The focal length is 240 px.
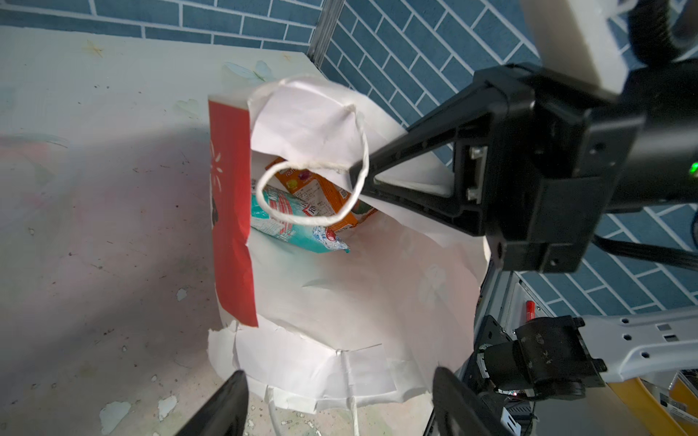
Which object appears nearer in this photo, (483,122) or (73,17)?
(483,122)

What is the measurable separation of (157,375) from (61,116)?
0.990 ft

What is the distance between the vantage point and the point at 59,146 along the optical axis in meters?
0.27

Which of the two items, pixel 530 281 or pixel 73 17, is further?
pixel 530 281

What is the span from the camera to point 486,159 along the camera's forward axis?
4.25 inches

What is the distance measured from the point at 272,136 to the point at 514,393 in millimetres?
482

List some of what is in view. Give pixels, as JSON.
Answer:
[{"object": "orange packet", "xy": [321, 189]}, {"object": "teal-and-white packet", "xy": [304, 236]}]

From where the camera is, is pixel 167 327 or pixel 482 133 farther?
pixel 167 327

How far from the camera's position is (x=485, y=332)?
1.454ft

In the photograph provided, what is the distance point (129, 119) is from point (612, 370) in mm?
644

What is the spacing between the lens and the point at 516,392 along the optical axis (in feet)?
1.28

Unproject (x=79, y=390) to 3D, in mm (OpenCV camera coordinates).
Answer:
(-210, 114, 195)

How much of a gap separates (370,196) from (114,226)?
28.2 centimetres

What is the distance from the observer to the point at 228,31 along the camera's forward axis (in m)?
0.51

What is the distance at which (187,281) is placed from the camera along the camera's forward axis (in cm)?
26.9

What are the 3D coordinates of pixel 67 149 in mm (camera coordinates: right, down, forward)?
(-302, -93, 272)

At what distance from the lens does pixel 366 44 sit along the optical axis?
2.057ft

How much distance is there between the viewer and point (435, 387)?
8.8 centimetres
